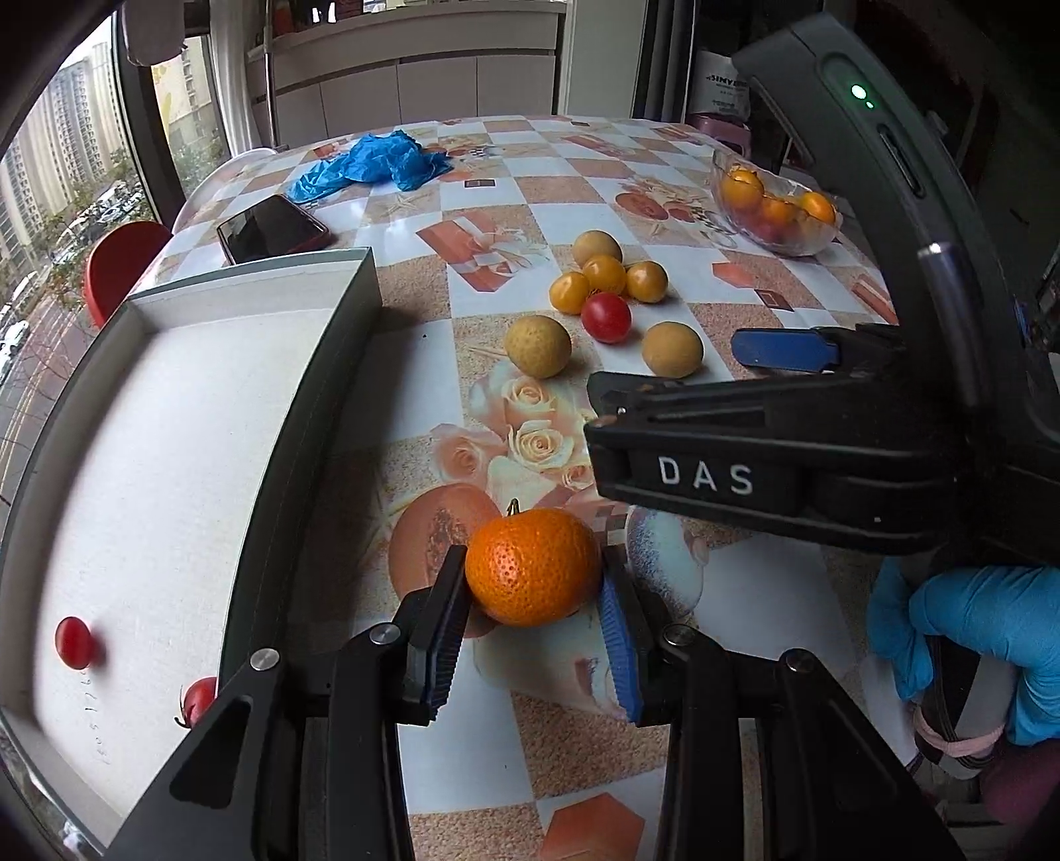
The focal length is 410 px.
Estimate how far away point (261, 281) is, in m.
0.175
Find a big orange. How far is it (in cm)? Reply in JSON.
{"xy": [531, 566], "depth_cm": 9.8}
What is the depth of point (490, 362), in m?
0.174
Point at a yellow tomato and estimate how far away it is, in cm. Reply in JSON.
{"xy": [568, 291], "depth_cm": 18.3}
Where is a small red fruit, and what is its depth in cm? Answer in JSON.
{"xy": [605, 315], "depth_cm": 17.2}
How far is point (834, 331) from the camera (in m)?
0.126
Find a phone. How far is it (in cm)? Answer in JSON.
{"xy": [273, 228], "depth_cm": 23.9}
